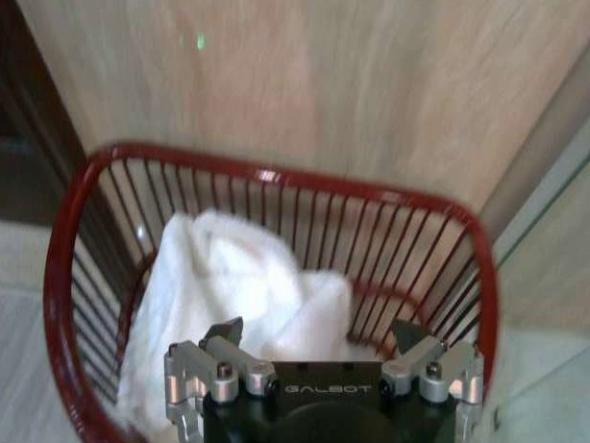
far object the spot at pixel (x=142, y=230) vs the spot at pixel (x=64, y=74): the spot at pixel (x=142, y=230)
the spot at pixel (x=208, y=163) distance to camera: 33 cm
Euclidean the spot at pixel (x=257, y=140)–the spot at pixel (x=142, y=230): 19 cm
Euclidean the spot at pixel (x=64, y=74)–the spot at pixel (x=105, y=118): 5 cm
